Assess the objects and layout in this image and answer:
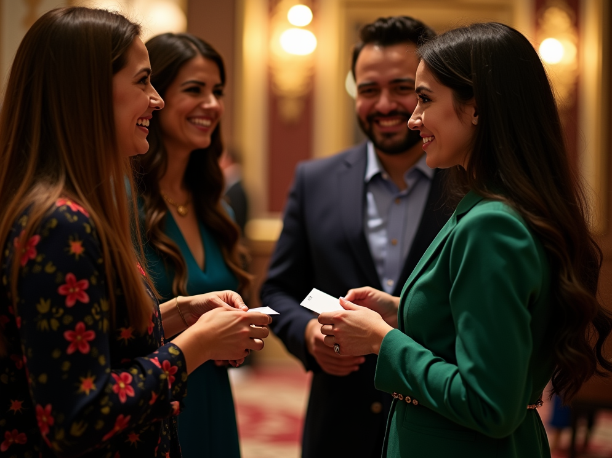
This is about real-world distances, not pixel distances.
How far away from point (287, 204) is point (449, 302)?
1.20 m

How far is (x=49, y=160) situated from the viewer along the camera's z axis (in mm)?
1253

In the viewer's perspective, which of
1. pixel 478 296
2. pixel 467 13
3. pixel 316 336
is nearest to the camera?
pixel 478 296

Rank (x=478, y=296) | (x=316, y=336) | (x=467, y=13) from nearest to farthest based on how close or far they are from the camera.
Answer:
(x=478, y=296), (x=316, y=336), (x=467, y=13)

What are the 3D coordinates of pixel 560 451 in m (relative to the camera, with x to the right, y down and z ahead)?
(1.70, 1.49, 4.35)

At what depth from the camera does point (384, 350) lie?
4.61 ft

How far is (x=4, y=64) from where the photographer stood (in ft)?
20.7

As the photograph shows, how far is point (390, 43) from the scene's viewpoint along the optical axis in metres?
2.33

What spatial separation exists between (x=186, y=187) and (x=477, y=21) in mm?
1181

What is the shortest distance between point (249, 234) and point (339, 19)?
2328 mm

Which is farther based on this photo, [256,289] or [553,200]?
[256,289]

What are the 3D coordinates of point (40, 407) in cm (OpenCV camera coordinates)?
(-46, 31, 112)

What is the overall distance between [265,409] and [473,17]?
4246 millimetres

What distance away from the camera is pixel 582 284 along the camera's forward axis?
1.36 metres

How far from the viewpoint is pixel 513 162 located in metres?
1.36

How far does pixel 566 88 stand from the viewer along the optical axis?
6.64 m

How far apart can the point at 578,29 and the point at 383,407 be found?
581cm

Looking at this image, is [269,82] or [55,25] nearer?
[55,25]

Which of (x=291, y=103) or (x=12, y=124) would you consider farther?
(x=291, y=103)

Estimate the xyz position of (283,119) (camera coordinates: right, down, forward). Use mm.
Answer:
(-228, -1111, 6558)

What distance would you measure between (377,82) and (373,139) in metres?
0.20

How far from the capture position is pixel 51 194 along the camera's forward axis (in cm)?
118

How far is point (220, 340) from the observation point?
1430 mm
